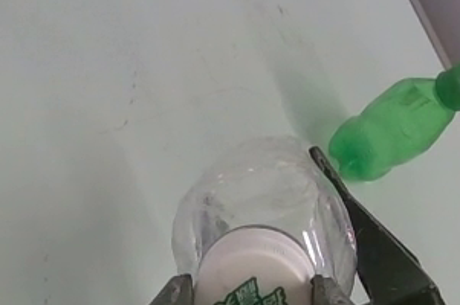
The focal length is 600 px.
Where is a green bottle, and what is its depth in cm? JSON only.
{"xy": [401, 124], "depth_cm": 47.7}
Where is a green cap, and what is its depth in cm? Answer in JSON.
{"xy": [459, 86], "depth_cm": 42.7}
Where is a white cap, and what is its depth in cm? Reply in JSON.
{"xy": [254, 273], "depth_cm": 15.3}
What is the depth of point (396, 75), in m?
0.625
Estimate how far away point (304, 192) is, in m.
0.197
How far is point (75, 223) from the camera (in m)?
0.444
